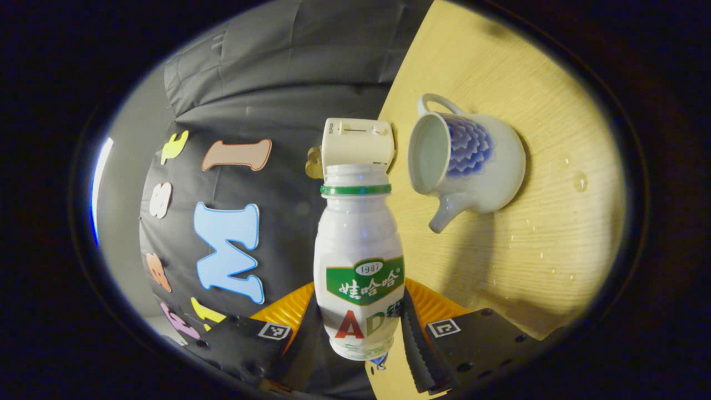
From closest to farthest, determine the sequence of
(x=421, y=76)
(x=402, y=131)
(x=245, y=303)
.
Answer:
1. (x=421, y=76)
2. (x=402, y=131)
3. (x=245, y=303)

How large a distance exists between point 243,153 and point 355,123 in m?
0.46

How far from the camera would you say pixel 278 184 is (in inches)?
20.88

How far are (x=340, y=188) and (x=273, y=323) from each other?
94 millimetres

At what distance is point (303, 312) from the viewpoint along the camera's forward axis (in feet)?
0.28

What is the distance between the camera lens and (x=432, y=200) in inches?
9.48

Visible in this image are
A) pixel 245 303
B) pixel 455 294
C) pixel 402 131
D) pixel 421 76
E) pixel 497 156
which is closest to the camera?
pixel 497 156

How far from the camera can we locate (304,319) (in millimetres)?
79

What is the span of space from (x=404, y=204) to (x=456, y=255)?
0.602ft

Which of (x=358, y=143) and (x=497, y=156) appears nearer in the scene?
(x=497, y=156)

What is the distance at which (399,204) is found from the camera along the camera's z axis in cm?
36.5

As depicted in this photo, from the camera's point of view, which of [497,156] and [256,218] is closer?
[497,156]

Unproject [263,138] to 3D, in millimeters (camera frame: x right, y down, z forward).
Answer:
(-349, -280, 561)

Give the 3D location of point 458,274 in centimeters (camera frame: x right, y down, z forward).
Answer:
(11.4, 8.9, 15.8)

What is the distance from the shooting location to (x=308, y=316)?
0.08m

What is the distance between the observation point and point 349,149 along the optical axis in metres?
0.34

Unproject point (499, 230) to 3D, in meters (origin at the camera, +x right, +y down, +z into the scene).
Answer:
(0.124, 0.026, 0.114)

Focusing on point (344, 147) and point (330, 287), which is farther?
point (344, 147)

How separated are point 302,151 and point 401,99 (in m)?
0.37

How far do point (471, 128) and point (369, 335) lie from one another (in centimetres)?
16.7

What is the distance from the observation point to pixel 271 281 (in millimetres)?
475

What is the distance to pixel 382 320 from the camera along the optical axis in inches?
3.62

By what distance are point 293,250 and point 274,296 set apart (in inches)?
8.14
